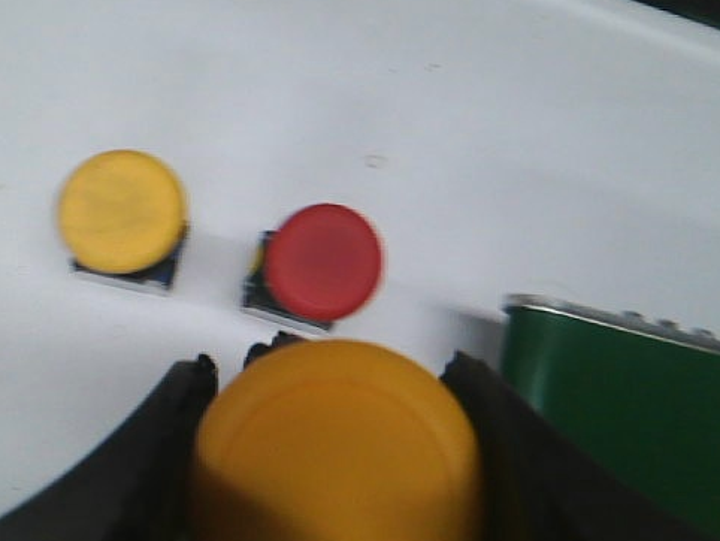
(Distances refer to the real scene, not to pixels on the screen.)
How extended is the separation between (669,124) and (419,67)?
12.5 centimetres

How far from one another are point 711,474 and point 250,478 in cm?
20.6

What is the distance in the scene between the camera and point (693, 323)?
0.34 meters

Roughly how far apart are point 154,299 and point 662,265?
22.5 cm

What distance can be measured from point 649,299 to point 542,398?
0.12 meters

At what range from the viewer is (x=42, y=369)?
0.885 feet

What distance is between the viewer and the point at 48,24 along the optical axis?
29.1 centimetres

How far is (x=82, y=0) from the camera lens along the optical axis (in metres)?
0.30

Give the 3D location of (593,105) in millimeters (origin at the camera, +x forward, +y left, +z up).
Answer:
(347, -109, 77)

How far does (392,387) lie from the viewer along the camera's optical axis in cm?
10.3

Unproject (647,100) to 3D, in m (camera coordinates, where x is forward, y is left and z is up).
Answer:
(0.354, -0.137, 0.081)

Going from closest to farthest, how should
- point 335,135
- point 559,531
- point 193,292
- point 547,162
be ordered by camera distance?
point 559,531, point 193,292, point 335,135, point 547,162

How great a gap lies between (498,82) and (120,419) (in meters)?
0.22

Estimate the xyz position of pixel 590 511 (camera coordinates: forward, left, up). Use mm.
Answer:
(80, -24, -25)

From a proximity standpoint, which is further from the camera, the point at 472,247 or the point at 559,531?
the point at 472,247

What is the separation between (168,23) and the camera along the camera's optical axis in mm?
303

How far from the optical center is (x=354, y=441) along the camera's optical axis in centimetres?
9.9

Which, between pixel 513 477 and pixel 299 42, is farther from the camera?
pixel 299 42

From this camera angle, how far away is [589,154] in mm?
342

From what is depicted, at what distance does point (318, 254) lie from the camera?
0.743ft

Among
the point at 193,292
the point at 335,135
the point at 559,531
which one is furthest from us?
the point at 335,135

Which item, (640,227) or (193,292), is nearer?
(193,292)

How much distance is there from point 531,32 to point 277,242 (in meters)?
0.19
